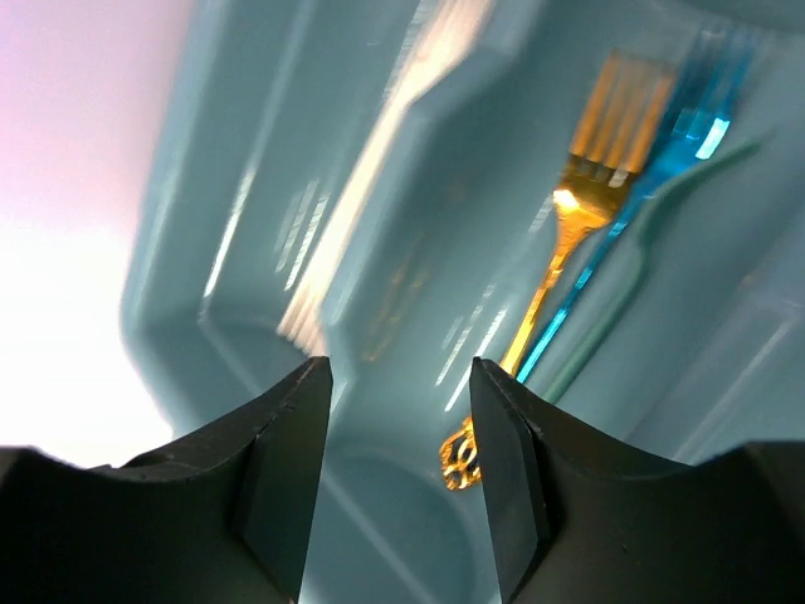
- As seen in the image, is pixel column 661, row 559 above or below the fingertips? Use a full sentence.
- In the image, pixel column 661, row 559 is below the fingertips.
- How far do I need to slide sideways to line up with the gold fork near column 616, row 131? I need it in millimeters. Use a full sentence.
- The lateral shift required before the jaws line up with the gold fork near column 616, row 131 is 82 millimeters right.
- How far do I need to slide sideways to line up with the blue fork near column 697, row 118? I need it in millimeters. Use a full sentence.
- The lateral shift required before the jaws line up with the blue fork near column 697, row 118 is 104 millimeters right.
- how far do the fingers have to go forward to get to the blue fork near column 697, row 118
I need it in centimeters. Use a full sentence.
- The forward offset of the blue fork near column 697, row 118 from the gripper's fingertips along the gripper's axis is 7.9 centimeters.
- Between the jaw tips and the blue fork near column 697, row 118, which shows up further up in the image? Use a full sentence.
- The blue fork near column 697, row 118 is further up in the image.
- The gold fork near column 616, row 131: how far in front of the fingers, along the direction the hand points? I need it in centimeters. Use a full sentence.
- Along the gripper's pointing direction, the gold fork near column 616, row 131 lies ahead of the fingertips by 8.9 centimeters.
